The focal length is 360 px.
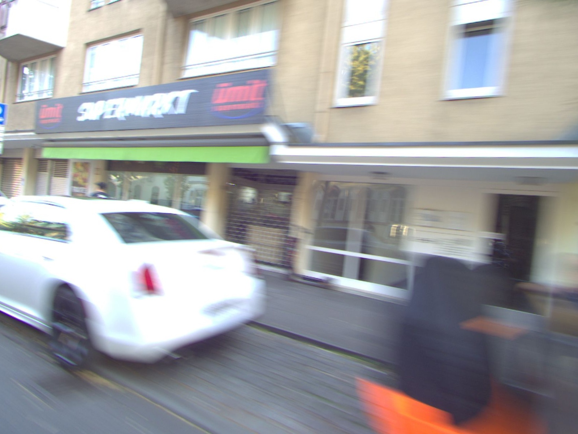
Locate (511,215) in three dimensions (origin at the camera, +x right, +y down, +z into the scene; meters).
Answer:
(6.91, -0.03, 11.35)

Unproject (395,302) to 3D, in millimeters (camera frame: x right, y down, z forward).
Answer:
(1990, 1556, 6757)

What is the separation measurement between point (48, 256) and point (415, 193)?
19.5ft

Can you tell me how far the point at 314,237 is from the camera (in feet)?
27.1

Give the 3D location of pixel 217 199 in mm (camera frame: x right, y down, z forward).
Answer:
(-1826, -441, 9058)

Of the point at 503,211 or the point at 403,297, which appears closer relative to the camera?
the point at 403,297

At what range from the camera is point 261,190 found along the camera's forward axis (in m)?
10.7

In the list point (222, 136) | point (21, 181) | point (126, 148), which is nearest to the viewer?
point (222, 136)

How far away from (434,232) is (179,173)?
6753mm

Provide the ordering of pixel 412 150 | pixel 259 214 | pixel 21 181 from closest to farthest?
pixel 412 150
pixel 259 214
pixel 21 181

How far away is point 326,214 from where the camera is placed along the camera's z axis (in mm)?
8781

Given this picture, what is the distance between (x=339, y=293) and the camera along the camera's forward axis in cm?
721

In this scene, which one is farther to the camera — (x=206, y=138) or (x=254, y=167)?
(x=254, y=167)

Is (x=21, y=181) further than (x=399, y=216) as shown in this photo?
Yes

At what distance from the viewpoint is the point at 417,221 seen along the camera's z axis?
6789 millimetres

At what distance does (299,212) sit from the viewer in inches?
303

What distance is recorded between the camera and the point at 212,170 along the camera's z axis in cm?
915

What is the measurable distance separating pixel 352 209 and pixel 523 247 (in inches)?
229

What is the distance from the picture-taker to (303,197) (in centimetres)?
778

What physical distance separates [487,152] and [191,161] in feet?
19.2

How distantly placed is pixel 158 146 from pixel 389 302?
6380 mm

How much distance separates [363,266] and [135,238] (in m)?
9.31

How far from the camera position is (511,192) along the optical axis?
240 inches
